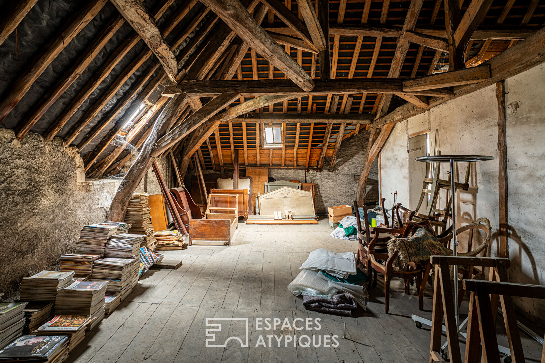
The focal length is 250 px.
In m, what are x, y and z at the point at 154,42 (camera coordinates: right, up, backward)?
(-1.39, 1.63, -2.90)

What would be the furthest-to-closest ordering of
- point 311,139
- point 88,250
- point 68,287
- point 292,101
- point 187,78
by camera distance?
point 311,139 → point 292,101 → point 187,78 → point 88,250 → point 68,287

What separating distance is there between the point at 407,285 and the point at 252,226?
4.32 m

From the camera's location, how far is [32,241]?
9.80 ft

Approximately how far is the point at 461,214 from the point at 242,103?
13.8ft

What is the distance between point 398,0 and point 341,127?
3.32 m

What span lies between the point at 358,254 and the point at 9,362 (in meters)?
3.69

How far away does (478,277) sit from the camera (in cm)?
294

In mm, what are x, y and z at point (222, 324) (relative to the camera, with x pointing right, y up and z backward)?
(-499, -1419, -2451)

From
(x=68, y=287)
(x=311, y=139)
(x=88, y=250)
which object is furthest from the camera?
(x=311, y=139)

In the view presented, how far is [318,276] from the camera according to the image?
10.4 ft

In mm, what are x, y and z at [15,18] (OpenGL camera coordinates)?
(-1906, 1205, -1832)

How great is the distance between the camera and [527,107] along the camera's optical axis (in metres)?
2.72

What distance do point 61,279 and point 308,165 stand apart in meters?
7.27

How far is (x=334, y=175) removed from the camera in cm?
867

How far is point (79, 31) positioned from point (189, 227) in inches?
161

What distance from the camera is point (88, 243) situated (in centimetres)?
306

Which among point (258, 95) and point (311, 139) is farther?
point (311, 139)

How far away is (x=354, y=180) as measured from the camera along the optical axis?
28.1 feet

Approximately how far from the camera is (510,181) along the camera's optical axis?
295 centimetres

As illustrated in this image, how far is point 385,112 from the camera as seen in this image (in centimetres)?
623

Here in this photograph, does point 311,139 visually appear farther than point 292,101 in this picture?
Yes

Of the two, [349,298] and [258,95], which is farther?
[258,95]
